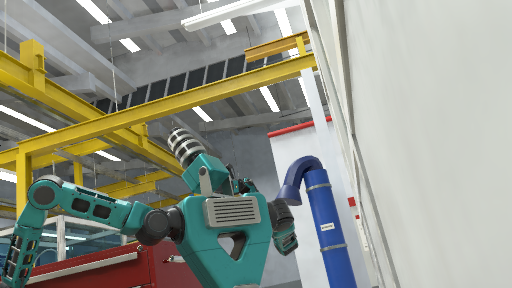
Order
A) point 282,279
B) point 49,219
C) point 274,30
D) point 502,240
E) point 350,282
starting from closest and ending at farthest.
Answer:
point 502,240 < point 350,282 < point 49,219 < point 274,30 < point 282,279

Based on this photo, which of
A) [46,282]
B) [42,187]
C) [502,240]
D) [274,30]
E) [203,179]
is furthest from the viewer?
[274,30]

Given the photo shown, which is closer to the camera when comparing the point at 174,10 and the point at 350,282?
the point at 350,282

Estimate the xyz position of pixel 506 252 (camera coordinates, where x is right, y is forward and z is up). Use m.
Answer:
(0.106, 0.181, -0.046)

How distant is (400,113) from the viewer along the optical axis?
0.341 m

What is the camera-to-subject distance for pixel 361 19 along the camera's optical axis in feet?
1.355

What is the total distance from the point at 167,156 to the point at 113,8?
3256 mm

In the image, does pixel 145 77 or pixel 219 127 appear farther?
pixel 219 127

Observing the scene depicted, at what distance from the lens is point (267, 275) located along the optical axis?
14.908 meters

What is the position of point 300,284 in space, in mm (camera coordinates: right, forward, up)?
(1520, 14557, -4799)

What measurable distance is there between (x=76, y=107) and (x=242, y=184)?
4529mm

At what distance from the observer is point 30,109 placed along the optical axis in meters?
10.946

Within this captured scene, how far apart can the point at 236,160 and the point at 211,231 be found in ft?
49.737

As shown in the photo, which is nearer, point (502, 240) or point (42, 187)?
point (502, 240)

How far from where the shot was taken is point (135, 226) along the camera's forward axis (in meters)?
1.189

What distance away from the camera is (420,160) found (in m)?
0.312

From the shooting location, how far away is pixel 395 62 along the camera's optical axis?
1.002 feet

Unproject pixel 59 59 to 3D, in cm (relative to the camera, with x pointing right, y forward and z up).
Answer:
(-385.5, 836.1, 165.8)

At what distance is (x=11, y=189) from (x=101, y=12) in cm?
874.5

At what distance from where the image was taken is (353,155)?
1221mm

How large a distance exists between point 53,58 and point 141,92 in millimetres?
2454

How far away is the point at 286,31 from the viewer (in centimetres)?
1024.2

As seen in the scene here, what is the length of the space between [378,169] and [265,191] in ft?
49.901
